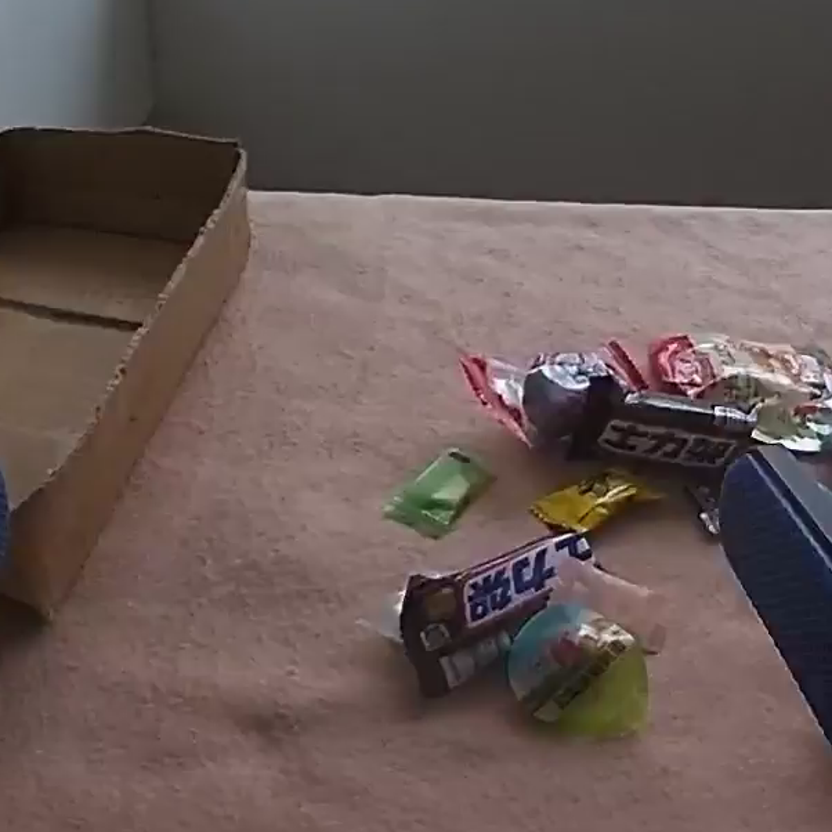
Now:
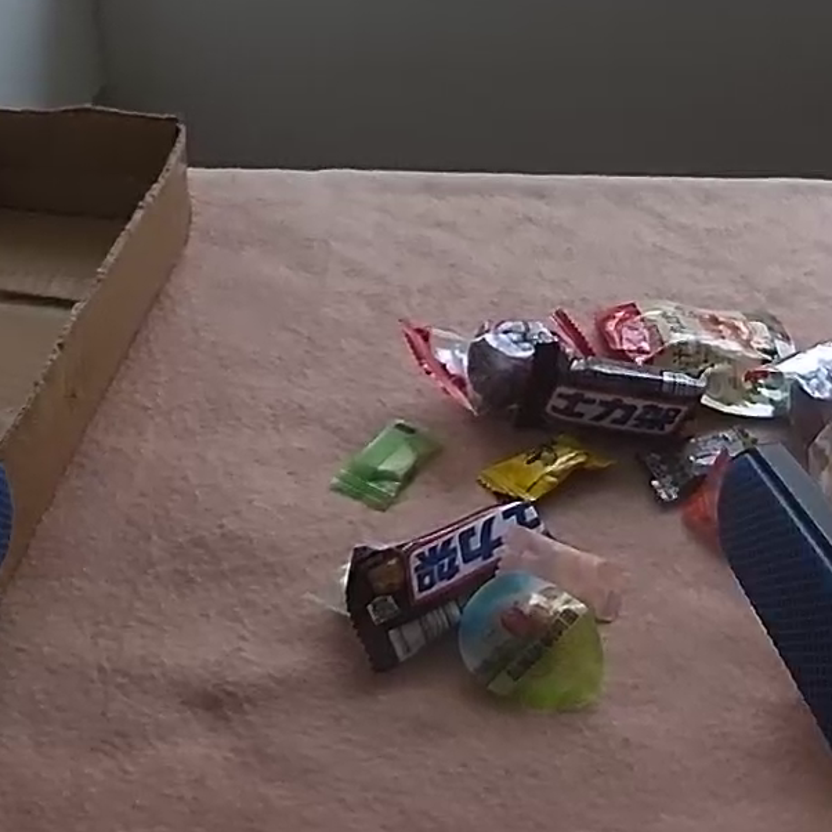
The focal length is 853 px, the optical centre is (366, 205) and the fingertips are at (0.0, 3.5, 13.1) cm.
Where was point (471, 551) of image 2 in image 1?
[523, 581]
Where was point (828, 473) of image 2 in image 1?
out of view
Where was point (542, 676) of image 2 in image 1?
[587, 705]
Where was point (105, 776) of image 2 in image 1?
[154, 793]
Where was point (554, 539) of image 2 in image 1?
[605, 571]
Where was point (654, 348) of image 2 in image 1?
[706, 382]
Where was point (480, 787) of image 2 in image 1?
[520, 811]
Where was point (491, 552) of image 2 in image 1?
[543, 583]
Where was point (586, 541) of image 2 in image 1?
[635, 572]
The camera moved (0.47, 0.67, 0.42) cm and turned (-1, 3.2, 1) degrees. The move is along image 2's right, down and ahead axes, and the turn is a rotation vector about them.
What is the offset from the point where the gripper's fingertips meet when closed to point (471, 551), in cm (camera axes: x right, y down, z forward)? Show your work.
In image 1: (523, 581)
Lens distortion: too large to triangulate
Depth ≈ 26.0 cm
Right of the camera ≈ 3.4 cm
Down from the camera ≈ 11.3 cm
Offset = (right, down, depth) − fingertips = (3.4, 11.3, 26.0) − (0.0, 3.5, 13.1) = (3.4, 7.8, 12.9) cm
Would closing now pinch that exact spot? no
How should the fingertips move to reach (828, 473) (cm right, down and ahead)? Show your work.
In image 1: out of view, so can't triangulate
Depth ≈ 27.1 cm
Right of the camera ≈ 17.1 cm
Down from the camera ≈ 9.9 cm
Offset = (right, down, depth) − fingertips = (17.1, 9.9, 27.1) − (0.0, 3.5, 13.1) = (17.1, 6.4, 14.0) cm
Would closing now pinch that exact spot? no
